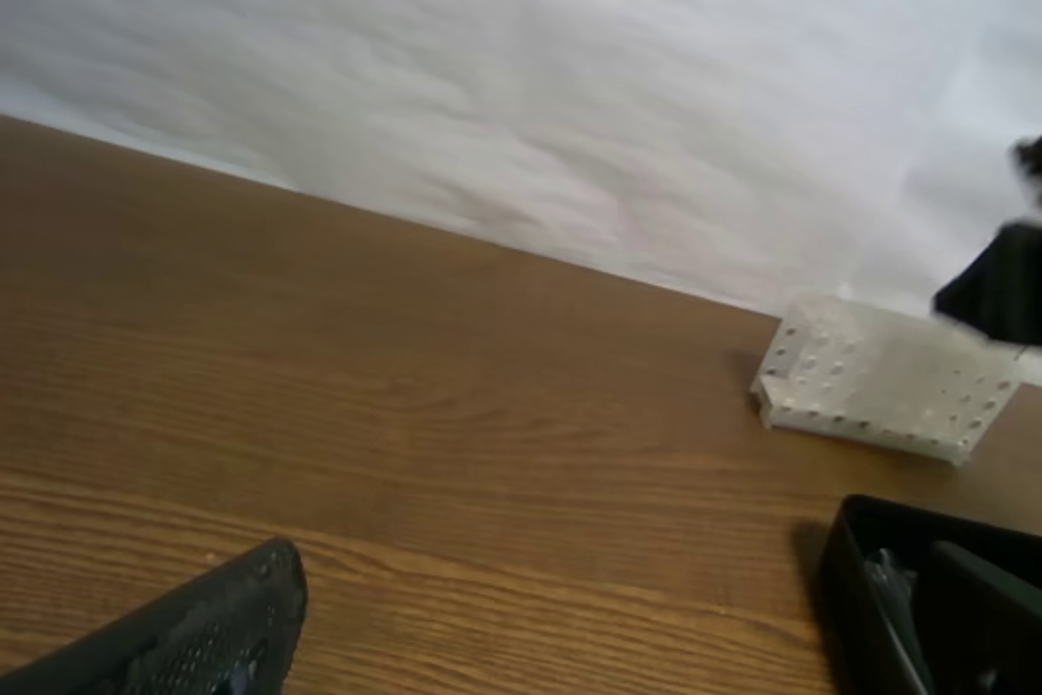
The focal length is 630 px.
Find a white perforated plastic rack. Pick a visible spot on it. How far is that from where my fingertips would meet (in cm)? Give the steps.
Where the fingertips would meet: at (605, 580), depth ≈ 9.6 cm
White perforated plastic rack: at (877, 377), depth ≈ 47.0 cm
Forward = object depth - fingertip depth = 47.0 - 9.6 = 37.4 cm
Right of the fingertips ≈ 20.6 cm
Down from the fingertips ≈ -1.4 cm
Total distance = sqrt(forward^2 + right^2 + down^2) = sqrt(37.4^2 + 20.6^2 + (-1.4)^2) = 42.7 cm
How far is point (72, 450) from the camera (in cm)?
29.3
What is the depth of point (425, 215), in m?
0.614
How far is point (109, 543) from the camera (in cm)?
26.0
